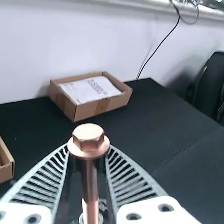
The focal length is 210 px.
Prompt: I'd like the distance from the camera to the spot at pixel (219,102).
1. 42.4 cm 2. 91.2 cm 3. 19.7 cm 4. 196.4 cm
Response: 2

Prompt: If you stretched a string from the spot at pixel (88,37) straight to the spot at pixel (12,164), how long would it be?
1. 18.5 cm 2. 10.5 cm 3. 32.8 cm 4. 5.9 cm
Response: 3

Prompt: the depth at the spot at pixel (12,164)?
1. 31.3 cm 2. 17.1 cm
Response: 1

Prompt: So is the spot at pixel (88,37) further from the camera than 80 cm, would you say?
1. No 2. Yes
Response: 1

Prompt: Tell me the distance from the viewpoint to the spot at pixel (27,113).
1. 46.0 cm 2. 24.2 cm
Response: 1

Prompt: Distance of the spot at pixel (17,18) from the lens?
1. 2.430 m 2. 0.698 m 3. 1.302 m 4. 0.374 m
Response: 4

